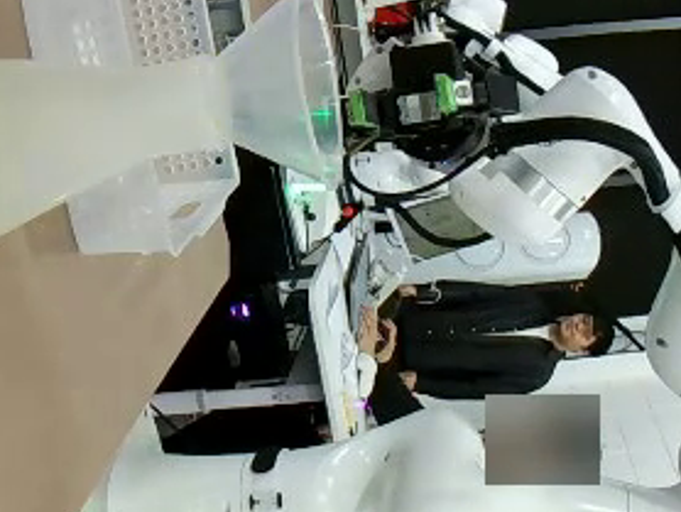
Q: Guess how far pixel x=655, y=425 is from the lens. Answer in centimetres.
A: 386.0 cm.
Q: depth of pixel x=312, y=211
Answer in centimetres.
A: It's 197.9 cm away.
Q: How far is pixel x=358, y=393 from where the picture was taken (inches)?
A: 89.5 in, roughly.
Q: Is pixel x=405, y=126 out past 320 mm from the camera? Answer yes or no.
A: Yes
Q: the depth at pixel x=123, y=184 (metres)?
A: Roughly 0.591 m from the viewpoint.
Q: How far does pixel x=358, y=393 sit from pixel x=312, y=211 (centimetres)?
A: My estimate is 55.1 cm.
